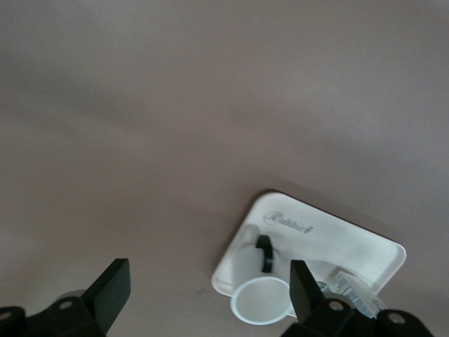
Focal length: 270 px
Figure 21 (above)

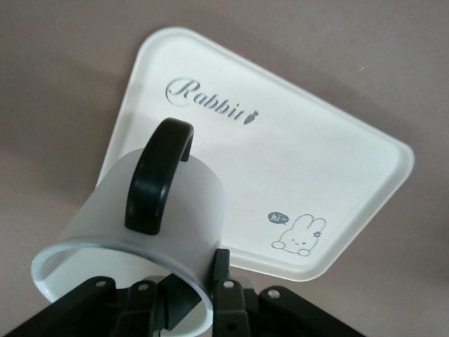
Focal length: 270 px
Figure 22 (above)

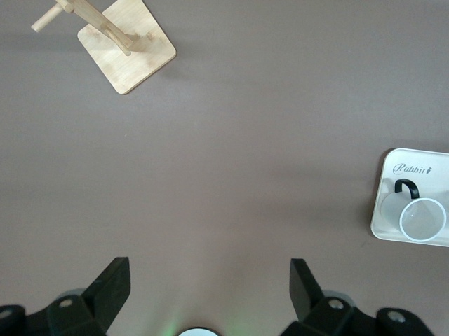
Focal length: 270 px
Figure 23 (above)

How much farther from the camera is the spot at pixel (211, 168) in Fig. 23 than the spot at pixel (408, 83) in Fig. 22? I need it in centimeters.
37.4 cm.
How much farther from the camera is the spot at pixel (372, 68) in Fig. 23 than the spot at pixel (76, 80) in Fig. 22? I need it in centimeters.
36.7 cm.
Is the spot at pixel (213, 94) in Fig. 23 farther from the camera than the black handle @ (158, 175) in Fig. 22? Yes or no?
Yes.
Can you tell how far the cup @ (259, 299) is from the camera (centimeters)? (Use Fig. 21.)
44.1 cm.
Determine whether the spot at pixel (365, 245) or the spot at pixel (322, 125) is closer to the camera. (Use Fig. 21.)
The spot at pixel (322, 125).
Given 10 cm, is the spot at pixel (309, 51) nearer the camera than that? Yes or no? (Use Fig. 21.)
No.
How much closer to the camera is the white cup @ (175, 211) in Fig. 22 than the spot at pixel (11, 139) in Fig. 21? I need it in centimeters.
24.7 cm.
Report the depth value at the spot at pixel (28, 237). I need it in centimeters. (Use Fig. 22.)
29.9 cm.
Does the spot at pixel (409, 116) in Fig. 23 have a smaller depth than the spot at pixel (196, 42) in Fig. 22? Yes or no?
No.
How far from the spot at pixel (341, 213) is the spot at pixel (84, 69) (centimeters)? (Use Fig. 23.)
68.5 cm.
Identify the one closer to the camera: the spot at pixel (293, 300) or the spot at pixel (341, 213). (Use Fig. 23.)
The spot at pixel (293, 300).
